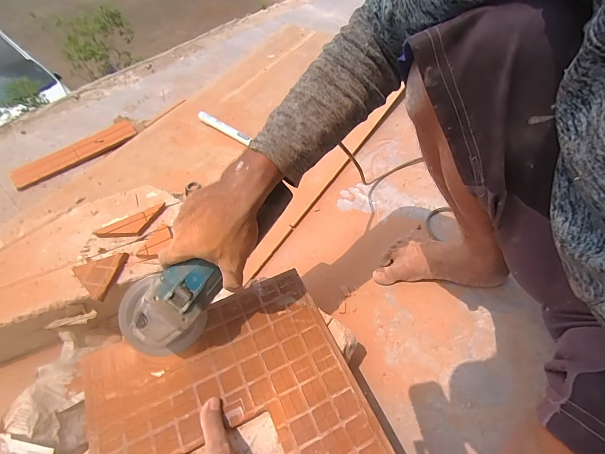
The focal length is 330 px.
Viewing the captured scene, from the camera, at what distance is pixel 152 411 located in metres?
0.381

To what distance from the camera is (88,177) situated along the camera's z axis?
2.593 ft

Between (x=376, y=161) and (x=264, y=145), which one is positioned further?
(x=376, y=161)

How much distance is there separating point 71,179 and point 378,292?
0.766 m

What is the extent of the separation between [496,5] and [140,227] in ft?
1.776

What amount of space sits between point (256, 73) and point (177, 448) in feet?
3.252

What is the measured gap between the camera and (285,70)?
3.463 feet

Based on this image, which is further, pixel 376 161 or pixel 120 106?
pixel 120 106

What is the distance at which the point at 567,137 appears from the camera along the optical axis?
22.1 cm

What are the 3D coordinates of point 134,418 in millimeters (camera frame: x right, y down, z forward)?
(-193, 219, 376)

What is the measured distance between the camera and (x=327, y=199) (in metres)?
0.727

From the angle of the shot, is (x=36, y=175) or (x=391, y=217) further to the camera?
(x=36, y=175)

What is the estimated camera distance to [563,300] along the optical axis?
0.373 meters

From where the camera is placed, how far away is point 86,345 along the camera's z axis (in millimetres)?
501

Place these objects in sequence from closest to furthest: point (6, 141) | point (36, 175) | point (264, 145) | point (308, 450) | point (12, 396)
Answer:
1. point (264, 145)
2. point (308, 450)
3. point (12, 396)
4. point (36, 175)
5. point (6, 141)

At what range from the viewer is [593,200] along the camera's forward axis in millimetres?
210

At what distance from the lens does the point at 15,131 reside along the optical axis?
96.7 cm

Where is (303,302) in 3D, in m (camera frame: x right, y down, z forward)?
(0.001, 0.107, 0.462)

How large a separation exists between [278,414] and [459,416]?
275 millimetres

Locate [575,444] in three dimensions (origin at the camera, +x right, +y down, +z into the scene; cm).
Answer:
(14.1, 11.2, 17.2)

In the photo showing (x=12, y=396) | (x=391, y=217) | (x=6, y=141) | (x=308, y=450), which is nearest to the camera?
(x=308, y=450)

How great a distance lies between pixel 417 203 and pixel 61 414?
0.693 metres

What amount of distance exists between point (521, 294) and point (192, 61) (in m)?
1.208
